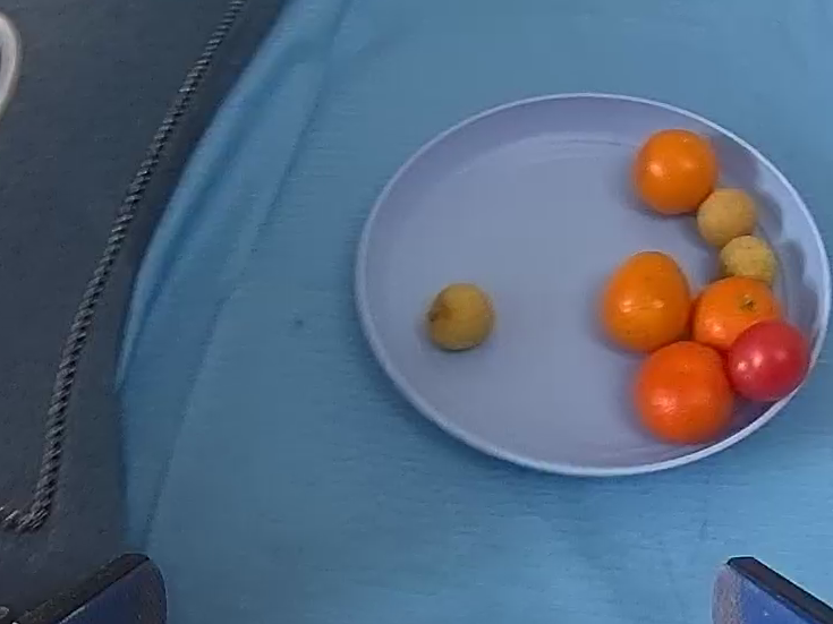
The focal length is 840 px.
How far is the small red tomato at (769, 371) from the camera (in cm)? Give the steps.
Real span ≈ 2.8 cm
Opposite edges: (762, 321), (773, 400)
Span in the image = √((773 - 762)² + (400 - 321)²) = 80 px
Depth = focal length · real span / span in the image = 840 · 2.8 / 80 = 29.4 cm
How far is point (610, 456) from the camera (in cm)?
31.2
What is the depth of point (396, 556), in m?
0.311
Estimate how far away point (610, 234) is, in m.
0.365
